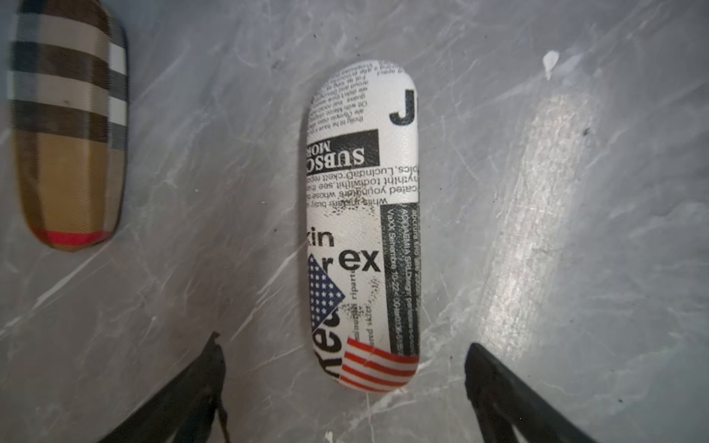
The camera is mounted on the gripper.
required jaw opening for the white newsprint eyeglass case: 5.8 cm.
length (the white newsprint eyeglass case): 15.5 cm.
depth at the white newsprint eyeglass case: 11.7 cm.
